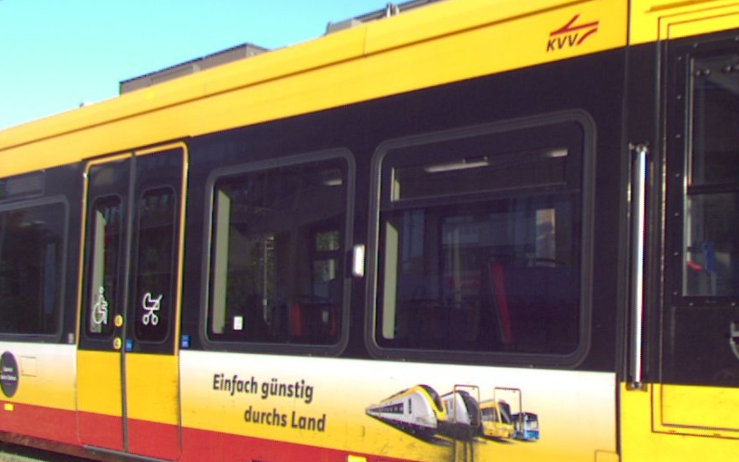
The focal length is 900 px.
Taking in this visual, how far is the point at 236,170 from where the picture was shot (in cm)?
635

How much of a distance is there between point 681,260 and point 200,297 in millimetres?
3588

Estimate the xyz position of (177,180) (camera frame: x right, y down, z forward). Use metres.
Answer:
(-1.39, -0.35, 6.76)

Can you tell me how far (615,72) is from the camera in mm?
4509

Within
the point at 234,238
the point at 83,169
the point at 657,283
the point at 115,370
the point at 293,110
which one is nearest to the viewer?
the point at 657,283

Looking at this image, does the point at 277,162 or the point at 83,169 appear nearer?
the point at 277,162

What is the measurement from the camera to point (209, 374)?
641 centimetres

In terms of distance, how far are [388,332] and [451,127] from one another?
121 cm

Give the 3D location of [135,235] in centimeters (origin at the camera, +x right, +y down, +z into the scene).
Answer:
(-185, 4, 734)

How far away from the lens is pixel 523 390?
453 centimetres

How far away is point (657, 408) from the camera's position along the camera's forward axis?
403 cm

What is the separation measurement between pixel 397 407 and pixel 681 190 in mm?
1961

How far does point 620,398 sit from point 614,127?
4.15 feet

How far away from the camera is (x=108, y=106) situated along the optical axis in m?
7.79

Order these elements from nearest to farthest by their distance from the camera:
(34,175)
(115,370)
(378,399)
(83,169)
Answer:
(378,399) < (115,370) < (83,169) < (34,175)

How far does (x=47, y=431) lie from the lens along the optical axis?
316 inches

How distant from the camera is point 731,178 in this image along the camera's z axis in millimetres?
3925

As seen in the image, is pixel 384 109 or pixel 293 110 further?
pixel 293 110

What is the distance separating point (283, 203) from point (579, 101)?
438 centimetres

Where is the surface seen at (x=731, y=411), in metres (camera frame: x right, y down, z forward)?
(1.58, 0.77, 3.82)

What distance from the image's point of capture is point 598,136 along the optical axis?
14.4ft

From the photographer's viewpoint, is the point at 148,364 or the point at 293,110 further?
the point at 148,364

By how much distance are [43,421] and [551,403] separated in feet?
17.8
